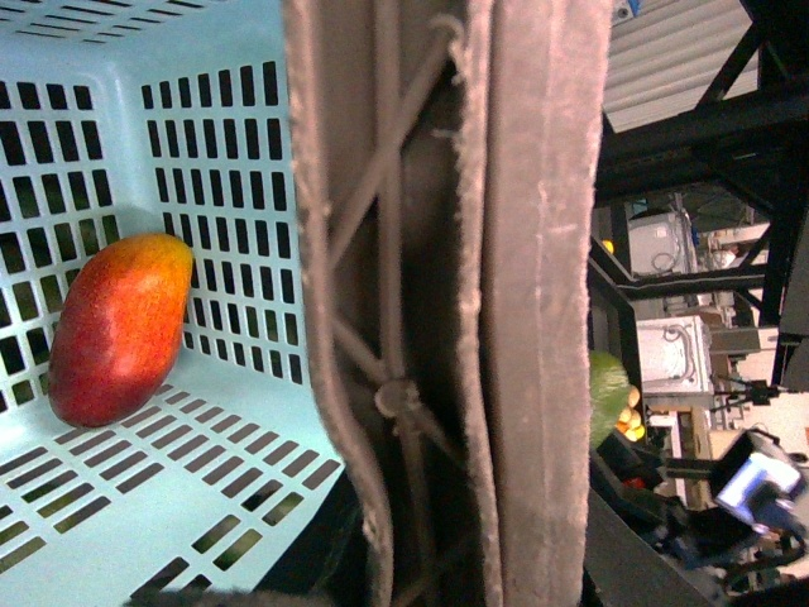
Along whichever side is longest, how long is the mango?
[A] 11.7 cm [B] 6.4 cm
A
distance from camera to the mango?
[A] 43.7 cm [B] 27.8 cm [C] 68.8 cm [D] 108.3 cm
B
